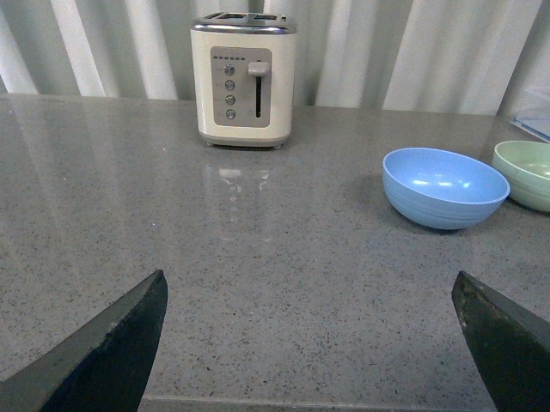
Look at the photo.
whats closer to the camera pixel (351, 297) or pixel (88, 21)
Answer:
pixel (351, 297)
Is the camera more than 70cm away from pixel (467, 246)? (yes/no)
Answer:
No
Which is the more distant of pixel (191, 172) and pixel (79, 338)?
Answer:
Pixel (191, 172) lies farther out.
